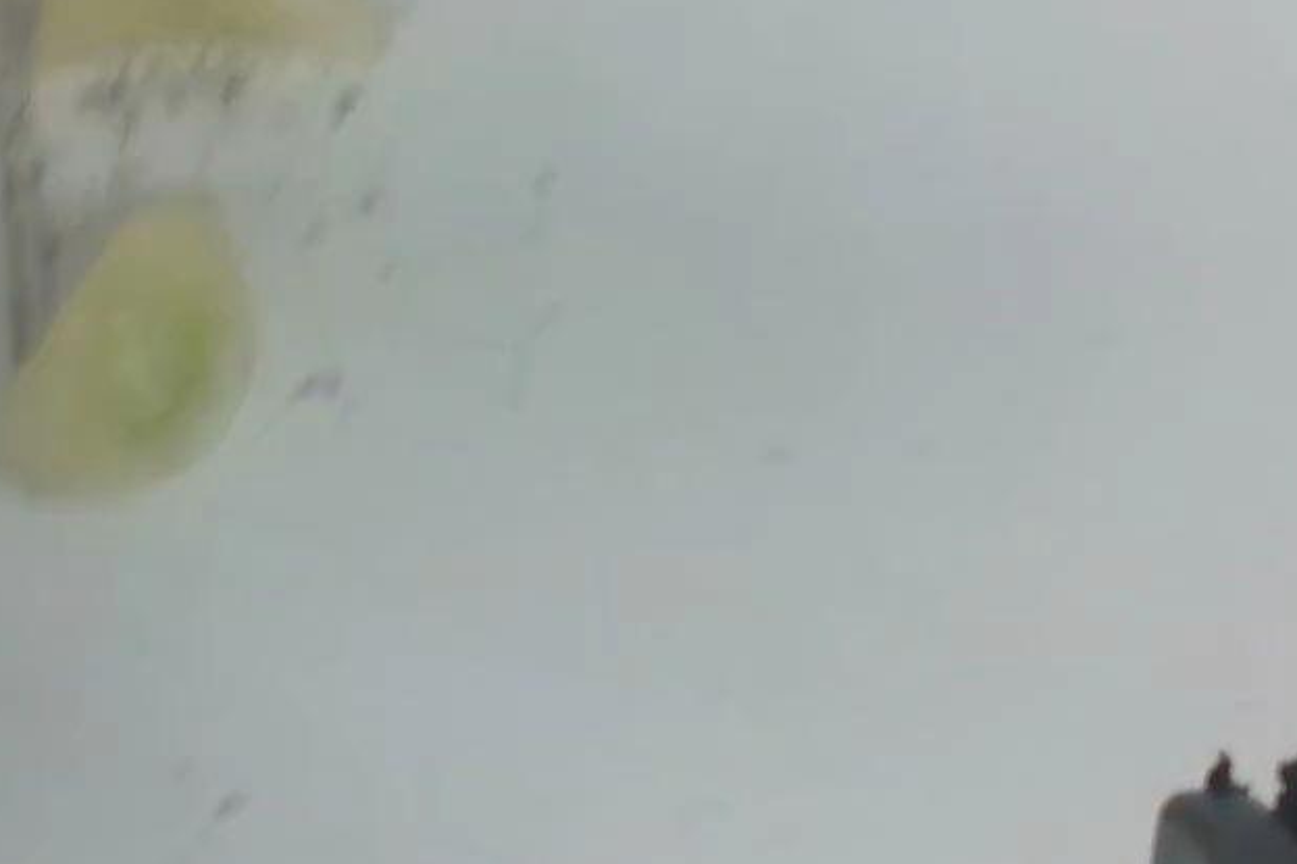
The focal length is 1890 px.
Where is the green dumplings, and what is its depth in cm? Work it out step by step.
Position in the image: (123, 365)
Opposite edges: (51, 499), (230, 238)
Span in the image = √((230 − 51)² + (499 − 238)²) = 316 px
Physical span ≈ 5.5 cm
Depth = focal length × physical span / span in the image = 1890 × 5.5 / 316 = 32.9 cm
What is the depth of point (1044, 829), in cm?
27.9
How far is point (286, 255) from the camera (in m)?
0.329
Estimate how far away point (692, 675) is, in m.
0.294
